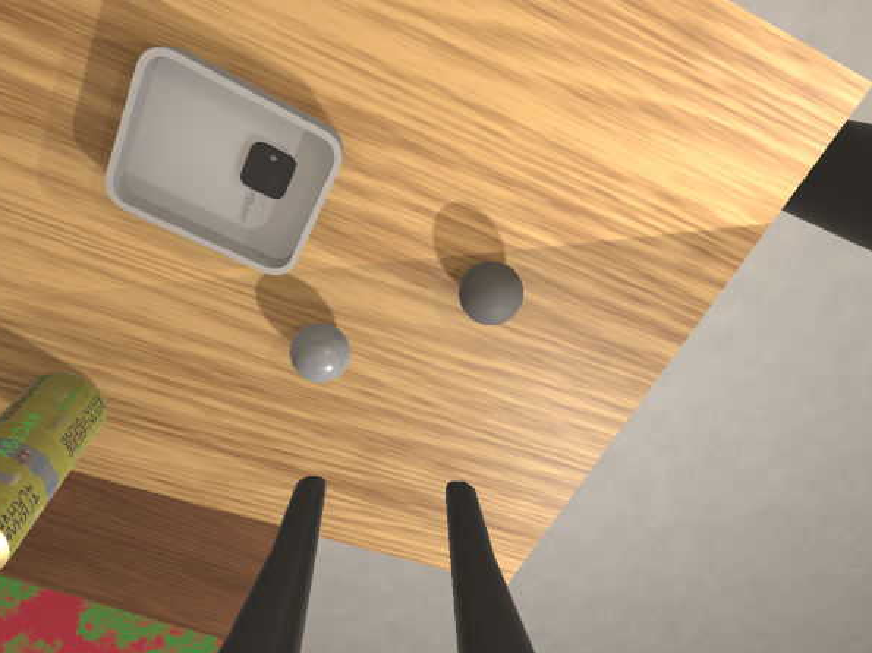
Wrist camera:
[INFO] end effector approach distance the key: 0.284 m
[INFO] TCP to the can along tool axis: 0.184 m
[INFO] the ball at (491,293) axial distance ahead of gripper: 0.257 m
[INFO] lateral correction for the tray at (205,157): left
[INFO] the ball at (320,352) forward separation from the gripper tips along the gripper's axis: 0.254 m
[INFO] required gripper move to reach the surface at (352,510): 0.040 m left / 0.295 m down / 0.287 m forward
